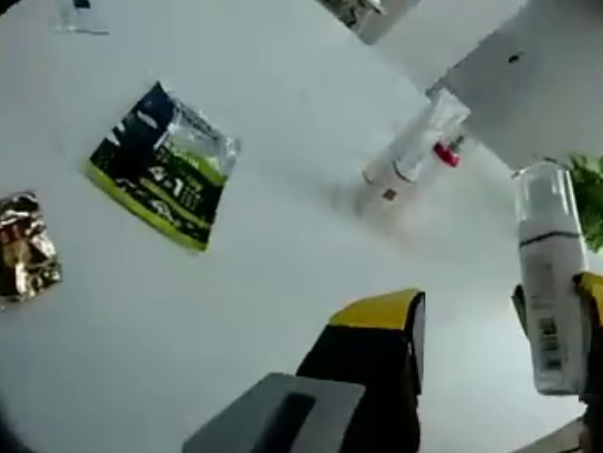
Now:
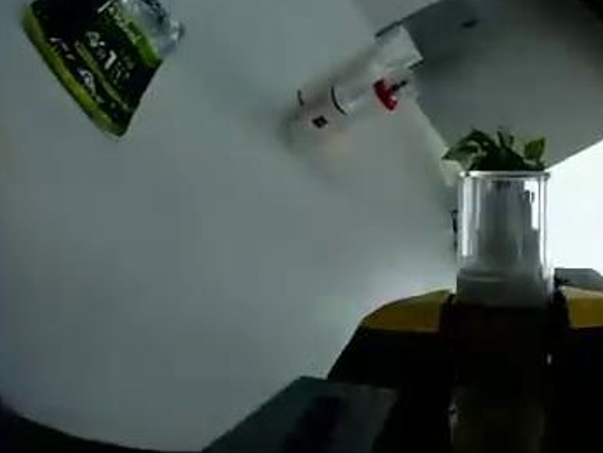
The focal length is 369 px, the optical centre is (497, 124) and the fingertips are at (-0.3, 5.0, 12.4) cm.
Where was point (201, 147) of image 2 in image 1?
[281, 242]
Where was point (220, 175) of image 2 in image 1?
[304, 264]
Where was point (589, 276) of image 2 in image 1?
out of view
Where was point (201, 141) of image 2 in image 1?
[280, 238]
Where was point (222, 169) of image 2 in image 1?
[305, 259]
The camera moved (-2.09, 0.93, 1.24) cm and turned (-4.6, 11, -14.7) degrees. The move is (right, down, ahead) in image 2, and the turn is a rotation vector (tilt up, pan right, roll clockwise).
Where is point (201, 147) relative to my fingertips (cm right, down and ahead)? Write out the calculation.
In image 1: (281, 242)
Lens distortion: too large to triangulate
Estimated depth ≈ 22.5 cm
Right of the camera ≈ -23.8 cm
Down from the camera ≈ 1.8 cm
From the fingertips = (right, down, depth) - fingertips = (-23.8, 1.8, 22.5) - (-0.3, 5.0, 12.4) = (-23.5, -3.2, 10.1) cm
Between the fingers? no
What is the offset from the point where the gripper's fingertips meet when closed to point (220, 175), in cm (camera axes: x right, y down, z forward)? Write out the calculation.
In image 1: (304, 264)
Lens distortion: too large to triangulate
Estimated depth ≈ 23.7 cm
Right of the camera ≈ -22.6 cm
Down from the camera ≈ 4.1 cm
From the fingertips = (right, down, depth) - fingertips = (-22.6, 4.1, 23.7) - (-0.3, 5.0, 12.4) = (-22.3, -0.9, 11.3) cm
Between the fingers? no
